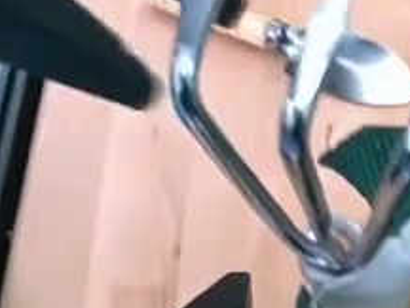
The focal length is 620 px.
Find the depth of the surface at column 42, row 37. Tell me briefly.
Maybe 13.3 centimetres.

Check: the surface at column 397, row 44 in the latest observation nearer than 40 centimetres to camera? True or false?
True.

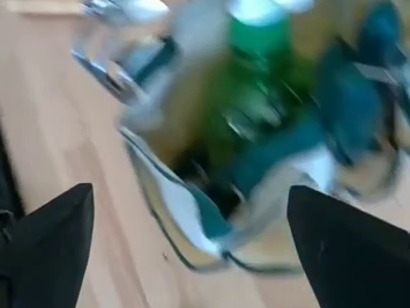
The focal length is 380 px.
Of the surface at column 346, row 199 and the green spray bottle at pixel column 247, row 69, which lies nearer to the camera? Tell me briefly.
Closer: the green spray bottle at pixel column 247, row 69

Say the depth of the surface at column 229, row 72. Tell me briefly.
About 22.0 centimetres from the camera.

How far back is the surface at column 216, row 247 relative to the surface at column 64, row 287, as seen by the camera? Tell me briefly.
12.3 centimetres, approximately.

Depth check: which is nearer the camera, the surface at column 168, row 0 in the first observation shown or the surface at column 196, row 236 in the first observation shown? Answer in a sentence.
The surface at column 196, row 236 in the first observation shown is the nearer one.

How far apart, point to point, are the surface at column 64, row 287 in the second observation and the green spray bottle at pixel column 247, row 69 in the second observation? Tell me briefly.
Looks like 16.5 centimetres.

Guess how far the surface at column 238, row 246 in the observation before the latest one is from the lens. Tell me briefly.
Maybe 28.4 centimetres.

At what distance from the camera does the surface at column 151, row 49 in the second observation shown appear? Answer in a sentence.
It's 20.2 centimetres away.

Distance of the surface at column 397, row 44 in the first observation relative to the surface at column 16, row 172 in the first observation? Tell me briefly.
Best guess: 21.6 centimetres.

